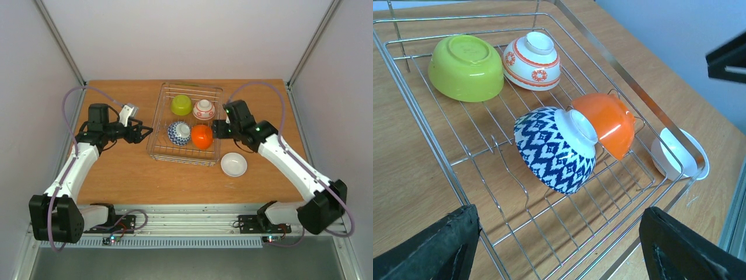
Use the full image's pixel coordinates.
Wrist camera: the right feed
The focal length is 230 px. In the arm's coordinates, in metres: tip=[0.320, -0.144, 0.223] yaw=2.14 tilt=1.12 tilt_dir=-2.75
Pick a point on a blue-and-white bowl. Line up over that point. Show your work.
Blue-and-white bowl: at (554, 149)
Spot straight below the gripper: (494, 271)
Gap right in the image ≈ 0.028 m
Gap up in the image ≈ 0.100 m
Image right, in the arm's axes = (cos(yaw), sin(yaw)) = (cos(2.14), sin(2.14)) = (-0.539, 0.842)
Image up, in the arm's axes = (-sin(yaw), cos(yaw)) = (-0.842, -0.539)
Move = gap right * image right + gap up * image up = 0.028 * (-0.539, 0.842) + 0.100 * (-0.842, -0.539) = (-0.099, -0.030) m
Goal = tip + move = (0.320, -0.144) + (-0.099, -0.030) = (0.221, -0.174) m
Length of the move = sqrt((-0.099)^2 + (-0.030)^2) = 0.103 m
Lined up before the move (within 0.02 m)? 0.103 >= 0.02, so no
